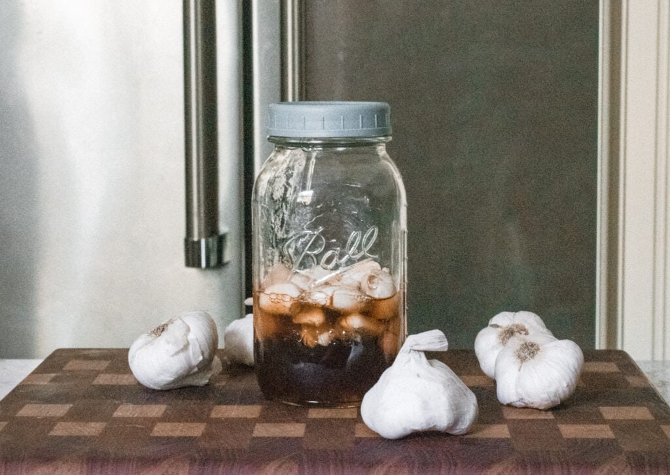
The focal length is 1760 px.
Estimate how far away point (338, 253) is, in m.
1.339
